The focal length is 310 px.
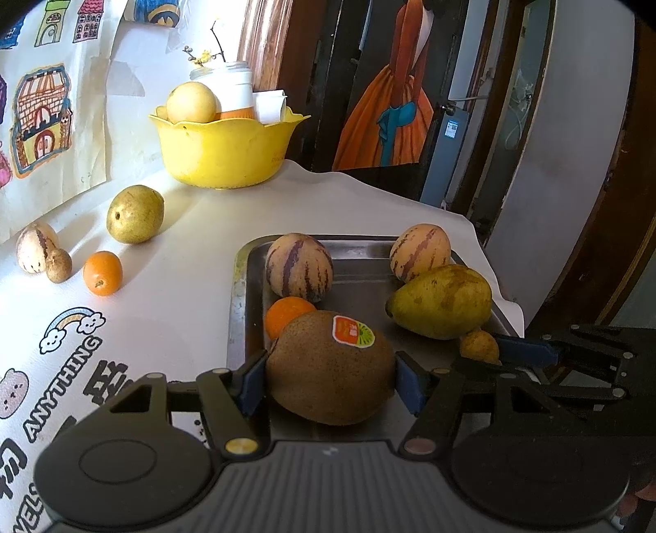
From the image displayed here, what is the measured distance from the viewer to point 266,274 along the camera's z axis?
0.696ft

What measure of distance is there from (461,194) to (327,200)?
2.11 metres

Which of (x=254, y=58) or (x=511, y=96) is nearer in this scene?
(x=254, y=58)

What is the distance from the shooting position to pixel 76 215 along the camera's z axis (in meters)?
0.25

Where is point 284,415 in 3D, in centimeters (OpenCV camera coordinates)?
(-2.4, 6.8, 14.6)

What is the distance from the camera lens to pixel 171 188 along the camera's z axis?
34.0 cm

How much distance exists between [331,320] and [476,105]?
7.719 feet

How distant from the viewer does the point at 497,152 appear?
1808 millimetres

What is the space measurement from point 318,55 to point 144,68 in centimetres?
39.7

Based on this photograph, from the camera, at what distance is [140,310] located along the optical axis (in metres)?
0.18

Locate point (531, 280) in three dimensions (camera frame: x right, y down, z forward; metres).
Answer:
(0.804, -0.019, 1.030)

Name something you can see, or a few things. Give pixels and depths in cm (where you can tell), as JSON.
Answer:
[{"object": "steel tray", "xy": [240, 295], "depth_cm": 20.0}, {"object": "orange", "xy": [286, 313]}]

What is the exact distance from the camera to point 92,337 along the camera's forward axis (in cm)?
15.3

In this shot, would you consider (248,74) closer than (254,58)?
Yes

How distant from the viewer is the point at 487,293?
18.5 cm

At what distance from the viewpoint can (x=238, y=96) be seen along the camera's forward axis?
298mm

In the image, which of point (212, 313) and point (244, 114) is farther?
point (244, 114)

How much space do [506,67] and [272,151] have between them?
7.263 feet
